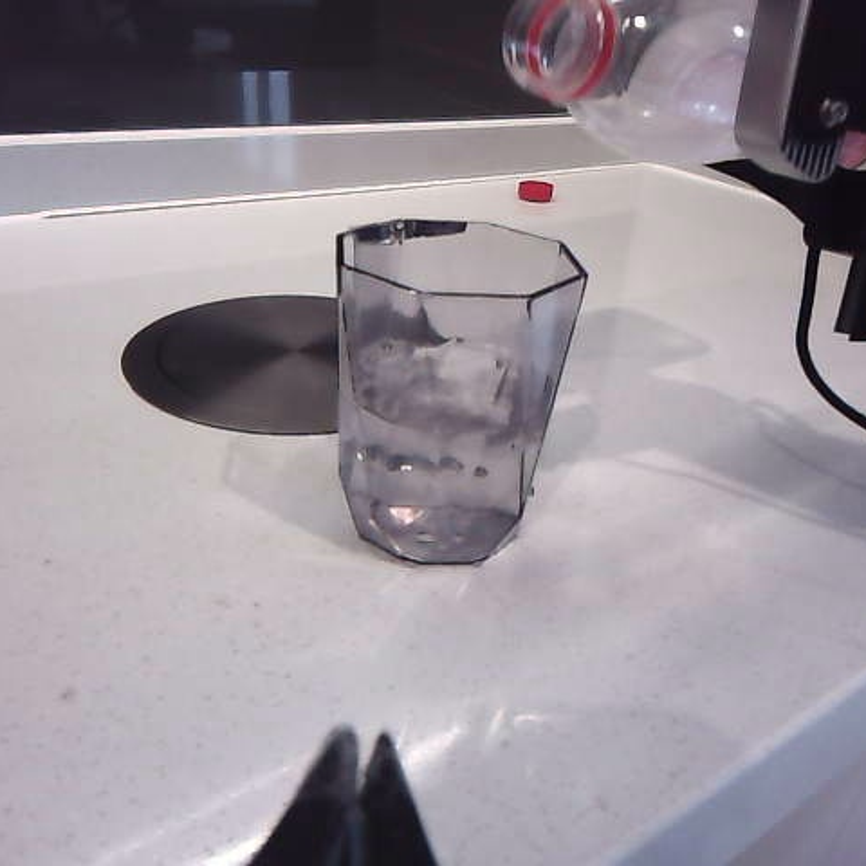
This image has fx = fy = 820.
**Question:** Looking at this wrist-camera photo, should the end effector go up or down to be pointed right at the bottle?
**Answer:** Shift up.

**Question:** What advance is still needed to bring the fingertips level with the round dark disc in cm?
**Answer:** Something like 31.1 cm.

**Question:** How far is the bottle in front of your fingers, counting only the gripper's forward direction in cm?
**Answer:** Approx. 21.3 cm.

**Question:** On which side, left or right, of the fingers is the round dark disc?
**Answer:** I'd say left.

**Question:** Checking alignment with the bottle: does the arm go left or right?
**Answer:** For the bottle, it's right.

